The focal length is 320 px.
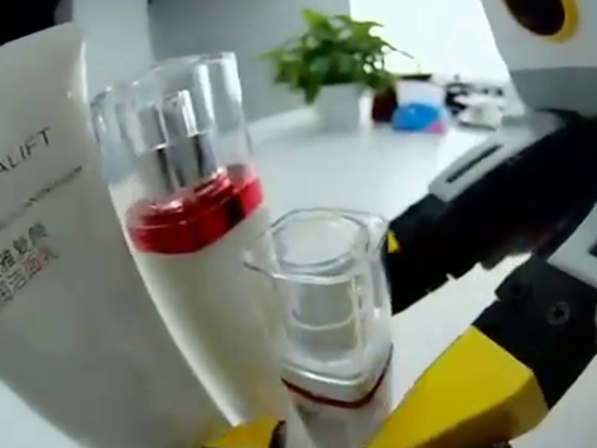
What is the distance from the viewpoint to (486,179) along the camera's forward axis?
0.090m

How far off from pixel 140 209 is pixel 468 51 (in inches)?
86.47

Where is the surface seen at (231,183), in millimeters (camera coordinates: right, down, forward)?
(-20, -12, 91)

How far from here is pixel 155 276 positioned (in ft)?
0.260

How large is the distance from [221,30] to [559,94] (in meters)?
2.937

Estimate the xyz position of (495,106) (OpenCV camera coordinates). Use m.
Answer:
(0.541, -0.372, 0.744)

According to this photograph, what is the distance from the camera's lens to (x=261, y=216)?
3.85 inches

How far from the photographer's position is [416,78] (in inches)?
36.37

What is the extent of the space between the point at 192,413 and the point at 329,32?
91.8 centimetres

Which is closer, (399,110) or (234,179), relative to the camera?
(234,179)

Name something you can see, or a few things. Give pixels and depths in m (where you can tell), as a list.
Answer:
- white REVITALIFT tube (32, 277)
- potted plant (337, 61): 0.728 m
- taller white pump bottle (195, 261): 0.078 m
- small clear-capped pump bottle (329, 344)

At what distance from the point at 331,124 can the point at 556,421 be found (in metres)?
0.809

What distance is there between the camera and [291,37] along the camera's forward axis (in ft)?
7.030

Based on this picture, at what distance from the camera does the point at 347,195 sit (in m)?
0.403

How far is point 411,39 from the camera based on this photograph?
1.761m

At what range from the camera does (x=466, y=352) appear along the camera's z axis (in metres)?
0.057

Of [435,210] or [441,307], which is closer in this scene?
[435,210]

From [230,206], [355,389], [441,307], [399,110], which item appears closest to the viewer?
[355,389]
